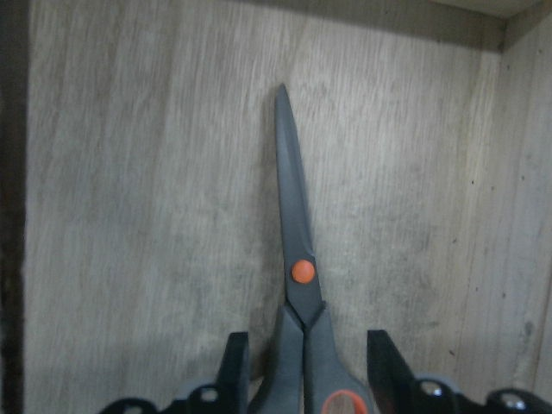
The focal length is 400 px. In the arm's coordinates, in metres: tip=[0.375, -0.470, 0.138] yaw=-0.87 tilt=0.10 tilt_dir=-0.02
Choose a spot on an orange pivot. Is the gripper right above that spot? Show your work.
Orange pivot: at (304, 272)
Going straight down, the gripper lands at: (304, 343)
Gap right in the picture ≈ 0.000 m
Gap up in the picture ≈ 0.030 m
Picture right, in the arm's axes = (cos(yaw), sin(yaw)) = (cos(-0.87), sin(-0.87)) = (0.645, -0.764)
Picture up, in the arm's axes = (-sin(yaw), cos(yaw)) = (0.764, 0.645)
Move = gap right × picture right + gap up × picture up = 0.000 × (0.645, -0.764) + 0.030 × (0.764, 0.645) = (0.023, 0.019) m
New position = tip + move = (0.375, -0.470) + (0.023, 0.019) = (0.398, -0.451) m
Length of the move = √(0.023² + 0.019²) = 0.030 m
Lined up (within 0.02 m)? 0.030 ≥ 0.02, so no
